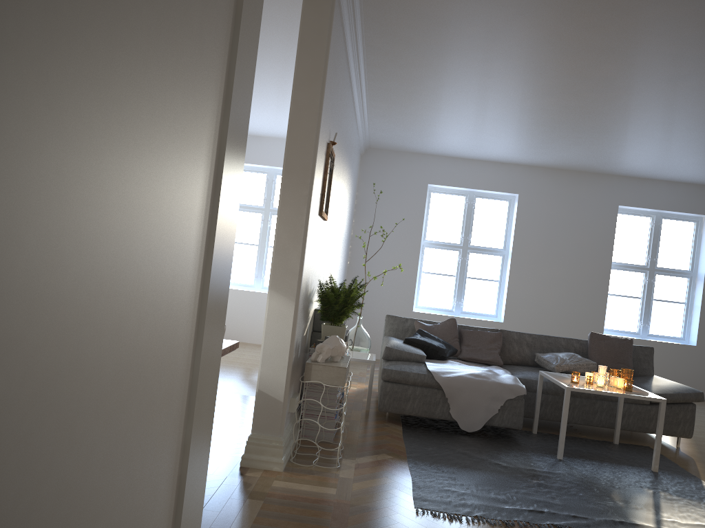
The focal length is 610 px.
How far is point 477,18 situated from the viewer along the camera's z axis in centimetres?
383

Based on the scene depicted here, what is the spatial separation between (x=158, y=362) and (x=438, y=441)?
144 inches

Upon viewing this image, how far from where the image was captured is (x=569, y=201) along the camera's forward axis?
805 centimetres

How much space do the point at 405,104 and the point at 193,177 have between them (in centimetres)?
525

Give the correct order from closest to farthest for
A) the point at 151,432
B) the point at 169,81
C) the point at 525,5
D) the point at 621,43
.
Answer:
the point at 169,81 → the point at 151,432 → the point at 525,5 → the point at 621,43

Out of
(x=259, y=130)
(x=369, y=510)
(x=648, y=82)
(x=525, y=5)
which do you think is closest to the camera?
(x=369, y=510)

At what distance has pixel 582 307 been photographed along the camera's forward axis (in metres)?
8.03

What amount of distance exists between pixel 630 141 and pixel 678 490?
3793mm

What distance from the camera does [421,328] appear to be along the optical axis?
18.7ft

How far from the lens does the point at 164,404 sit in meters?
0.91

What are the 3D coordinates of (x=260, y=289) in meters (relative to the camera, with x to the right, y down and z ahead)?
(-1.27, 0.22, 8.43)

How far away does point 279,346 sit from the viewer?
3.31m

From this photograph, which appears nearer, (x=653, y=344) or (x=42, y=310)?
(x=42, y=310)

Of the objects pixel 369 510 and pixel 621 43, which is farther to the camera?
pixel 621 43

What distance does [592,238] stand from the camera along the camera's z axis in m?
8.03

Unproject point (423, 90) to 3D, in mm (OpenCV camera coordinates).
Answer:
(625, -1626, 5410)

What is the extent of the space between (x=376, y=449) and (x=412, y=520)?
1078 millimetres

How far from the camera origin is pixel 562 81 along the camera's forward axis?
4.77 meters

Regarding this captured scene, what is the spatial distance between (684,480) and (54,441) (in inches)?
172

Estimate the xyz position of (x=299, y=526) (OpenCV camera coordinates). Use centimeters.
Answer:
(-22, 108, 260)

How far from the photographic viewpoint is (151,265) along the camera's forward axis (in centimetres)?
79

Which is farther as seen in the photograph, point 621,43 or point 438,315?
point 438,315

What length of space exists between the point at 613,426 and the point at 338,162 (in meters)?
3.08
